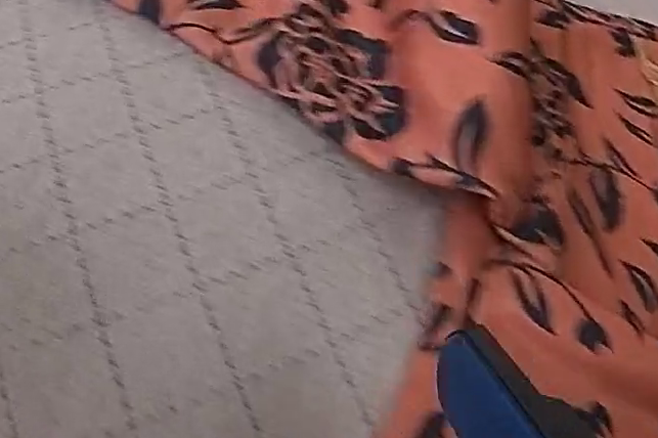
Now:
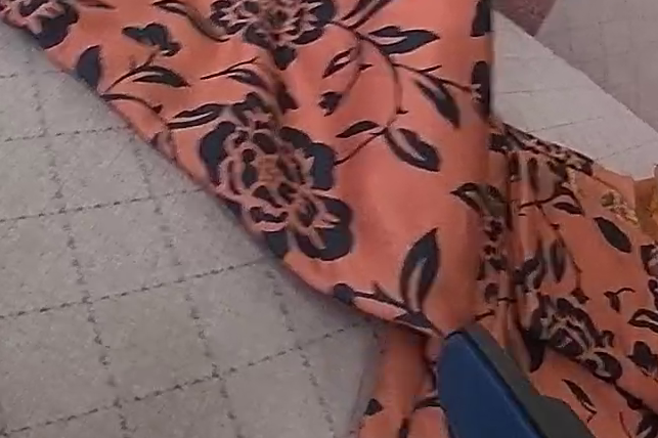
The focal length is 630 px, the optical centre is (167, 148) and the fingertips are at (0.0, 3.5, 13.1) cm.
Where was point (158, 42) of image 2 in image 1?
out of view
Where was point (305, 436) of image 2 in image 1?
[377, 301]
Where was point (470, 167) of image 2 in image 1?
[512, 37]
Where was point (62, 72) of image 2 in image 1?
[127, 14]
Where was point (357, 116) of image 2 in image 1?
[400, 7]
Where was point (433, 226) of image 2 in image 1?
[479, 94]
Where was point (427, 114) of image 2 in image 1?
out of view
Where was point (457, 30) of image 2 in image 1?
out of view
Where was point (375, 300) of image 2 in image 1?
[430, 169]
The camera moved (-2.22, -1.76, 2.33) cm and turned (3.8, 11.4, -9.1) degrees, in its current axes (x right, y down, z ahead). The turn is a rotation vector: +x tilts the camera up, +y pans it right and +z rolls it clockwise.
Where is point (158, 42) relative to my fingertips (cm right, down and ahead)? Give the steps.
Same point in image 1: out of view, so can't triangulate
Depth by eye ≈ 27.7 cm
Right of the camera = (x - centre x) * depth / focal length = (158 - 167) * 27.7 / 630 = -0.4 cm
Down from the camera = (y - centre y) * depth / focal length = (42 - 148) * 27.7 / 630 = -4.7 cm
Offset = (right, down, depth) - fingertips = (-0.4, -4.7, 27.7) - (0.0, 3.5, 13.1) = (-0.4, -8.2, 14.6) cm
Is that point where the fingertips would close? no
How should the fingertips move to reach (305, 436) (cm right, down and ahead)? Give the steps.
Same point in image 1: (377, 301)
Lens distortion: large, but it mostly cancels out here
Without the rotation = (377, 301) rotated by (-3.8, -11.4, 9.1) degrees = (219, 360)
Disparity in x = 219 - 305 = -86 px
Pixels from centre = 219 - 167 = 52 px
Depth = (focal length * move right - pixels from centre * move ahead) / disparity = (630 * (-2.22) - 52 * 2.33) / (-86) = (-1398.6 - 121.16) / (-86) = -1519.76 / (-86) = 17.7 cm
Right of the camera ≈ 4.3 cm
Down from the camera ≈ 8.9 cm
Offset = (right, down, depth) - fingertips = (4.3, 8.9, 17.7) - (0.0, 3.5, 13.1) = (4.3, 5.4, 4.6) cm
Is that point where the fingertips would close? no
